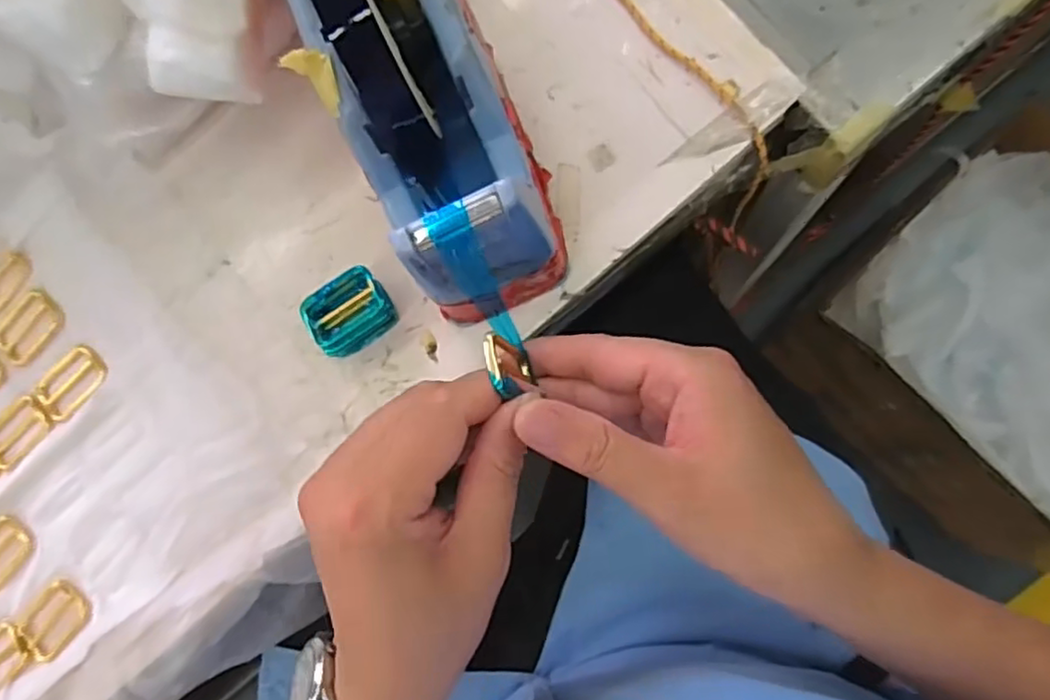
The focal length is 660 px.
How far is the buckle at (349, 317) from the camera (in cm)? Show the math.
Endpoints: (311, 337), (385, 290)
Real size ≈ 4.8 cm
Size in pixels = √((385 − 311)² + (337 − 290)²) = 88 px
Depth = focal length × real size ÷ size in pixels = 660 × 4.8 ÷ 88 = 36.0 cm
